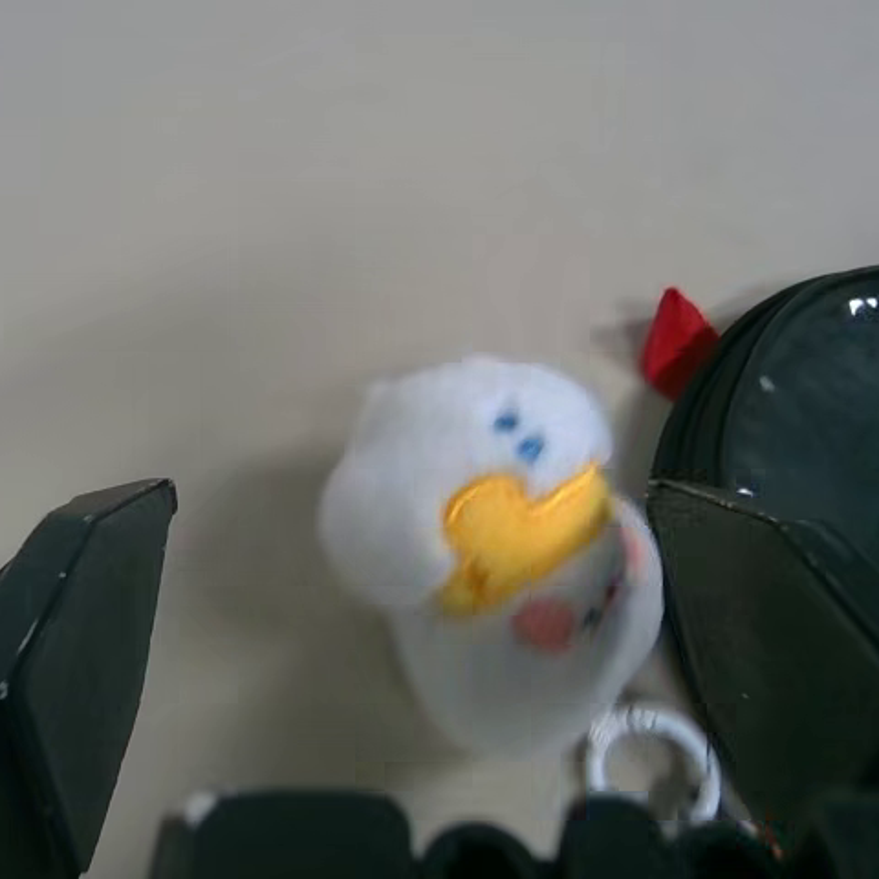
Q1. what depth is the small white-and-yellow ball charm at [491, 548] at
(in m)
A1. 0.113 metres or so.

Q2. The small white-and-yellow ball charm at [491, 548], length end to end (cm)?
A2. I'd put the small white-and-yellow ball charm at [491, 548] at 6.8 centimetres.

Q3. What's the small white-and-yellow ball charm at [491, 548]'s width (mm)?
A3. Best guess: 45 millimetres.

